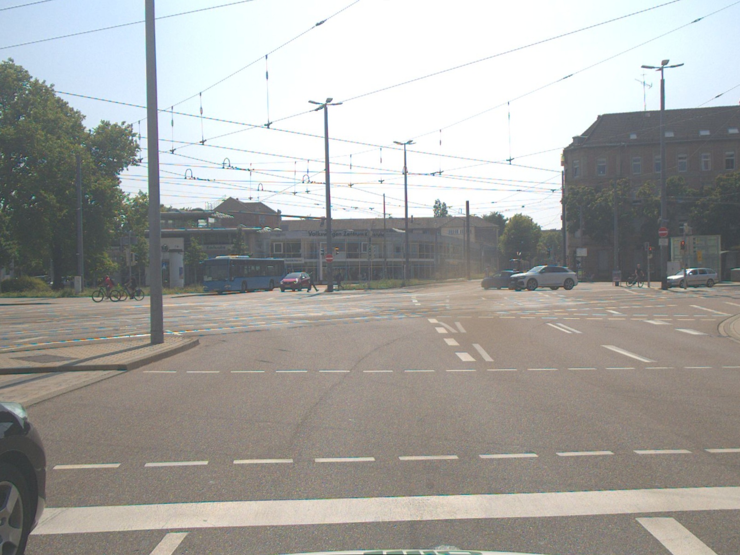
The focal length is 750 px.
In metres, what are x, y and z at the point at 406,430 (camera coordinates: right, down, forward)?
(0.37, 1.46, 7.48)

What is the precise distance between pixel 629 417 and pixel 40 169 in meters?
65.6

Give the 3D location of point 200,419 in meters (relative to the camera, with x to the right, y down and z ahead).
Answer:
(-1.78, 1.43, 7.91)

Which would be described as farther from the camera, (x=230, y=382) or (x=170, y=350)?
(x=170, y=350)

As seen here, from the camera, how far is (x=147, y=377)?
36.8 feet

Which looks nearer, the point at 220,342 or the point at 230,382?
the point at 230,382

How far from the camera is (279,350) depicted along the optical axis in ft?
49.7

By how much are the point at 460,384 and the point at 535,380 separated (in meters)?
1.18

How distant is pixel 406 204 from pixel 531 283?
95.1ft

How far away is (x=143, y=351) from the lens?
13.8 m

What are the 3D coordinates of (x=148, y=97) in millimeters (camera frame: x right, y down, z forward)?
(-4477, -3464, 15159)

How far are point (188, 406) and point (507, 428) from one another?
370cm

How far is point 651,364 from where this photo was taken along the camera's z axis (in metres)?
13.0

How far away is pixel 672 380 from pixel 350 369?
497 centimetres

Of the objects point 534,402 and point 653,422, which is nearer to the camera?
point 653,422

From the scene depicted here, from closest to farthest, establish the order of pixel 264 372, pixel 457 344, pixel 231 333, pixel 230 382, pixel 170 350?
1. pixel 230 382
2. pixel 264 372
3. pixel 170 350
4. pixel 457 344
5. pixel 231 333

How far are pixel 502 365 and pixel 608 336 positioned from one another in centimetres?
646

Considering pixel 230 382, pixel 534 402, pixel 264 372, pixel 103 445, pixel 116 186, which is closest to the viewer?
pixel 103 445

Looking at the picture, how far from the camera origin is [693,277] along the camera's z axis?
56517 millimetres

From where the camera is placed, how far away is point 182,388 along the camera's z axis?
1015 cm

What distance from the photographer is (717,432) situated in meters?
7.29

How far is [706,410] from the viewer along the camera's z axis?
8.60 m

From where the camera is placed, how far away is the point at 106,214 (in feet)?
250
